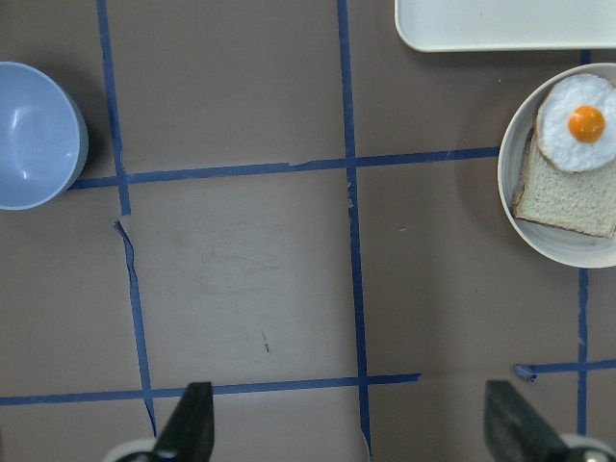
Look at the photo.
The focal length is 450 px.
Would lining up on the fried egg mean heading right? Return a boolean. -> True
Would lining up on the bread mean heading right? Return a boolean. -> True
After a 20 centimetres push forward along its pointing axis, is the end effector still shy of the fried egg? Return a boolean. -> True
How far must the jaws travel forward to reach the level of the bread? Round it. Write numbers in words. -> Twenty-nine centimetres
